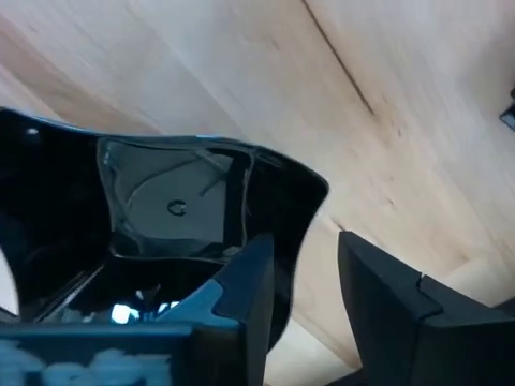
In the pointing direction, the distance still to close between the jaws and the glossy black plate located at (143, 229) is 1 cm.
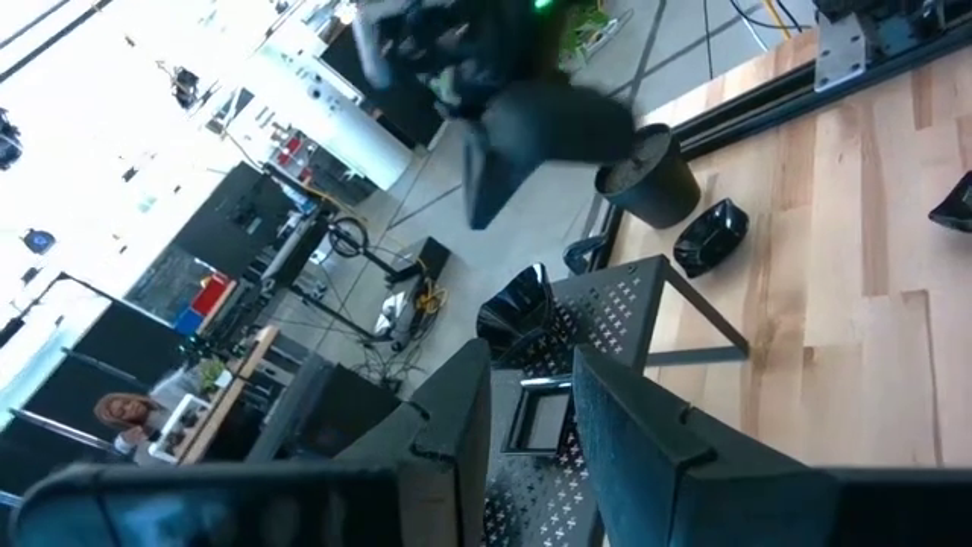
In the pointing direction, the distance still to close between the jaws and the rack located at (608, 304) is 29 cm.
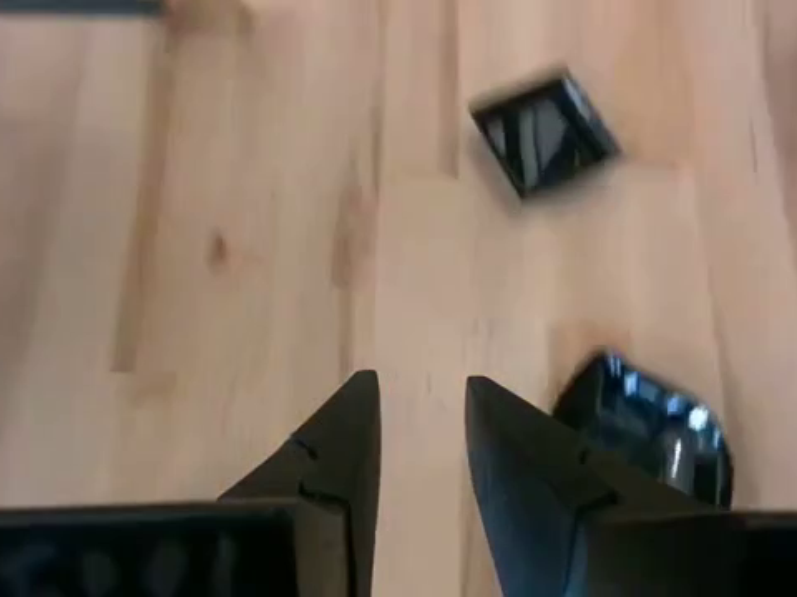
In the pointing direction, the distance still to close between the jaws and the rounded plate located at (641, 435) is 11 cm.
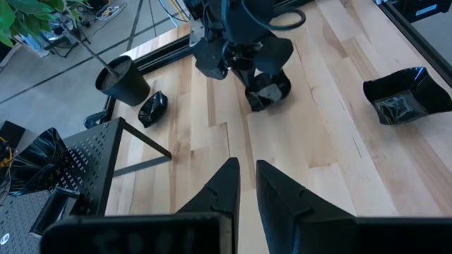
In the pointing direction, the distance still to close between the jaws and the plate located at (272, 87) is 32 cm.
